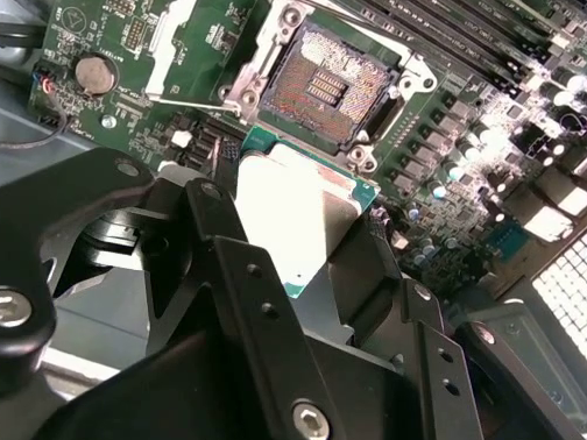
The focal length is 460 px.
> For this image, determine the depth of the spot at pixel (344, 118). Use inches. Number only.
10.2
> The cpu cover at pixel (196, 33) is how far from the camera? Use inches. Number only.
9.2
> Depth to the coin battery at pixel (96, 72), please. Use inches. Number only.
9.2
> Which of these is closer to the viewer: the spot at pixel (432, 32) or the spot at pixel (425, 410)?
spot at pixel (425, 410)
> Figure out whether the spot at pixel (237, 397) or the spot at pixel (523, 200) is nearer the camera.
spot at pixel (237, 397)
